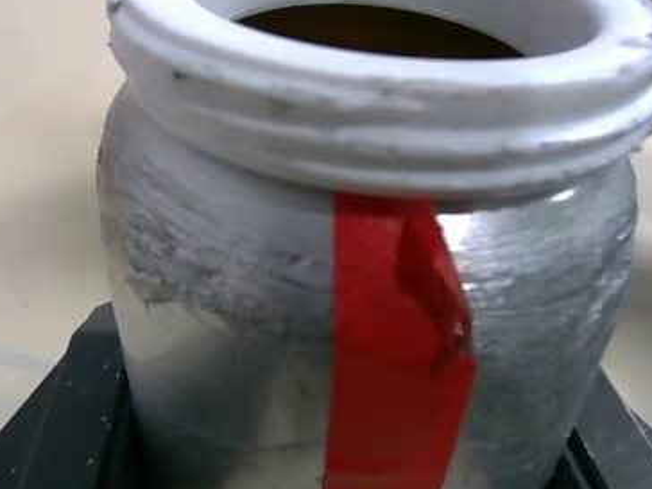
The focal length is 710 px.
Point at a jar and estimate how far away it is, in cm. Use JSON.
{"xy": [307, 418], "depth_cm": 5.5}
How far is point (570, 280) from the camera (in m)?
0.055
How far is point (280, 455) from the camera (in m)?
0.057
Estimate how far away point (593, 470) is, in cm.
6.1
